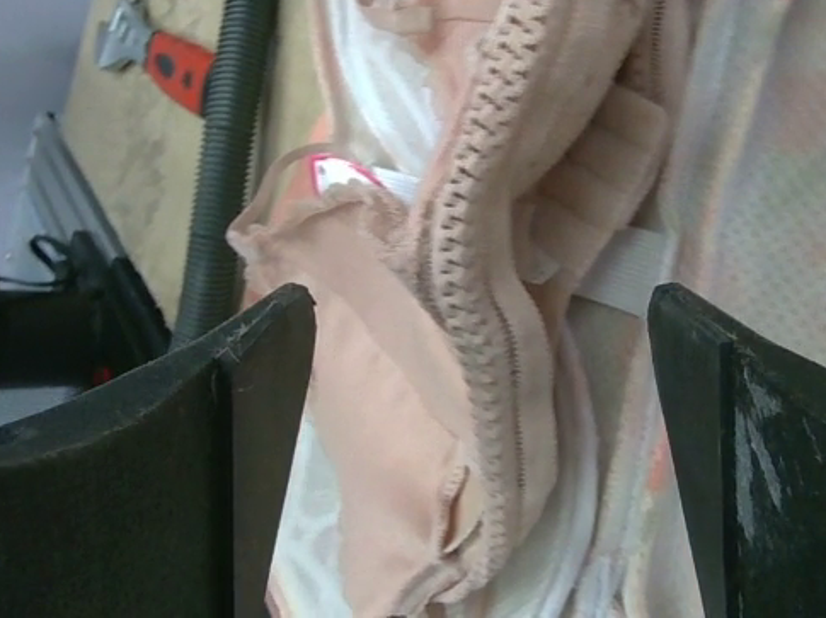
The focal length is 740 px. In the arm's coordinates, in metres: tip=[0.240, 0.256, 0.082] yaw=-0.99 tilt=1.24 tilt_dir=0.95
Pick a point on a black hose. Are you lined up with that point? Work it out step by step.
Black hose: pixel (212, 290)
Spot straight below the gripper: (481, 297)
Error right in the picture: about -0.242 m
Error up in the picture: about 0.021 m
Picture right, in the arm's axes = (cos(yaw), sin(yaw)) = (cos(-0.99), sin(-0.99)) = (0.549, -0.836)
Picture up, in the arm's axes = (-sin(yaw), cos(yaw)) = (0.836, 0.549)
Move = error right * picture right + error up * picture up = -0.242 * (0.549, -0.836) + 0.021 * (0.836, 0.549) = (-0.115, 0.214) m
Target = tip + move = (0.240, 0.256) + (-0.115, 0.214) = (0.125, 0.470) m
Distance to move = sqrt((-0.115)^2 + 0.214^2) = 0.243 m
Lined up (within 0.02 m)? 0.243 >= 0.02, so no
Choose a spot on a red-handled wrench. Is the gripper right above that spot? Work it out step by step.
Red-handled wrench: pixel (176, 60)
Spot straight below the gripper: (481, 297)
Error right in the picture: about -0.307 m
Error up in the picture: about 0.158 m
Picture right, in the arm's axes = (cos(yaw), sin(yaw)) = (cos(-0.99), sin(-0.99)) = (0.549, -0.836)
Picture up, in the arm's axes = (-sin(yaw), cos(yaw)) = (0.836, 0.549)
Move = error right * picture right + error up * picture up = -0.307 * (0.549, -0.836) + 0.158 * (0.836, 0.549) = (-0.036, 0.343) m
Target = tip + move = (0.240, 0.256) + (-0.036, 0.343) = (0.204, 0.599) m
Distance to move = sqrt((-0.036)^2 + 0.343^2) = 0.345 m
Lined up (within 0.02 m)? 0.345 >= 0.02, so no
